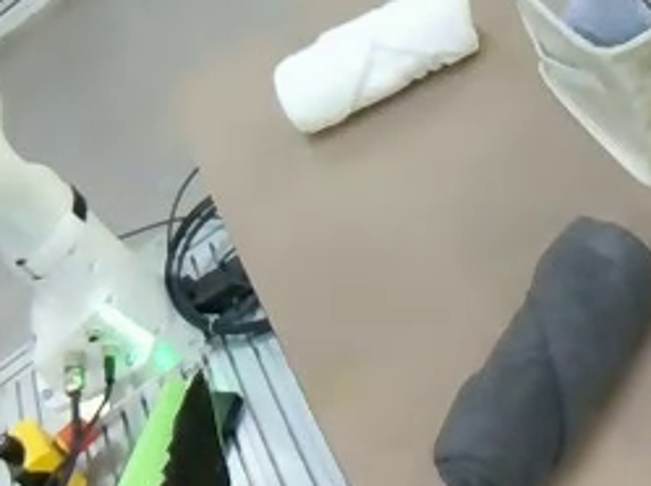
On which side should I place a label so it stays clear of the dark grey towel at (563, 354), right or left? Left.
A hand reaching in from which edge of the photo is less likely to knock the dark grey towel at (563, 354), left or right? Left.
